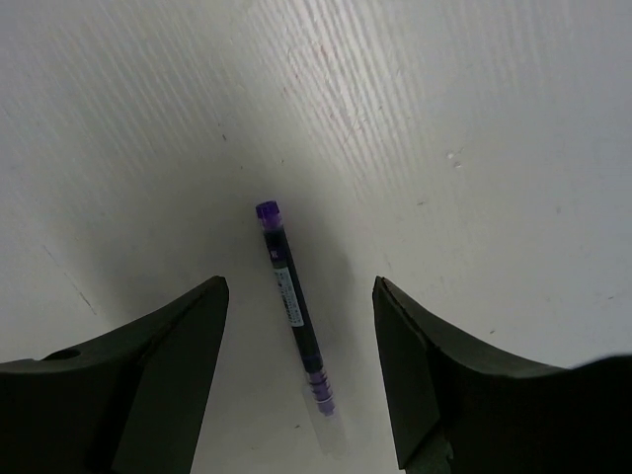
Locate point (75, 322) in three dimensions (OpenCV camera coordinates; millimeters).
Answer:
(-112, 37, 178)

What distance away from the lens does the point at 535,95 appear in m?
0.17

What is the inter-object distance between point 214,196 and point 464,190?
112 millimetres

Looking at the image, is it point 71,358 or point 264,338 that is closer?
point 71,358

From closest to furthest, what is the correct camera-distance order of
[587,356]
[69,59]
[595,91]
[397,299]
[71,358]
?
[71,358], [397,299], [69,59], [595,91], [587,356]

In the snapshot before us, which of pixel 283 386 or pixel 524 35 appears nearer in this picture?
pixel 524 35

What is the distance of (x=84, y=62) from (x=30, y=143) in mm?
39

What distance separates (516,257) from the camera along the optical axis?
0.19 metres

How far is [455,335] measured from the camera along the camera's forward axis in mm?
90

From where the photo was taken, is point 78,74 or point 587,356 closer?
point 78,74

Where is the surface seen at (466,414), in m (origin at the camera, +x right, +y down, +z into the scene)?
(0.024, 0.027, 0.061)

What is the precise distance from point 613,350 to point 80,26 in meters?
0.30

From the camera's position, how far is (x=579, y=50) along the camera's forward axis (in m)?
0.16

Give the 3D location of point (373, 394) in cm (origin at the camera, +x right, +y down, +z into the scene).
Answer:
(3.1, 8.1, 20.7)

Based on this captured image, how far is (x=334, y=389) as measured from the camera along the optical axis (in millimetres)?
203

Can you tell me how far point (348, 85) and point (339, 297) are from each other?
0.313 ft

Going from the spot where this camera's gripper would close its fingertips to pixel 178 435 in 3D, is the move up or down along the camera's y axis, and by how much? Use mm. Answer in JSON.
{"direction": "down", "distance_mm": 33}

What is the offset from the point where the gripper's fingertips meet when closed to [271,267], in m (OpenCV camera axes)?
(-0.015, -0.005, 0.029)

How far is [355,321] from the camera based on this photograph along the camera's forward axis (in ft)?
0.63

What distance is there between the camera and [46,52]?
0.472ft

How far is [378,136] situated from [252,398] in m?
0.14

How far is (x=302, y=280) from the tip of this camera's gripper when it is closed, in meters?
0.03

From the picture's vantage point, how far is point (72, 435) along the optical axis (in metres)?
0.06

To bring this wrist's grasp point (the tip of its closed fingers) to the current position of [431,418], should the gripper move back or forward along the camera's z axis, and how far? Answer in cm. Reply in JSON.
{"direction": "back", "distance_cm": 7.1}

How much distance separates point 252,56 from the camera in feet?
0.50

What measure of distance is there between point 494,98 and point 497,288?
0.09 metres

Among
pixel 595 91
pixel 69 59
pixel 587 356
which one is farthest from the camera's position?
pixel 587 356
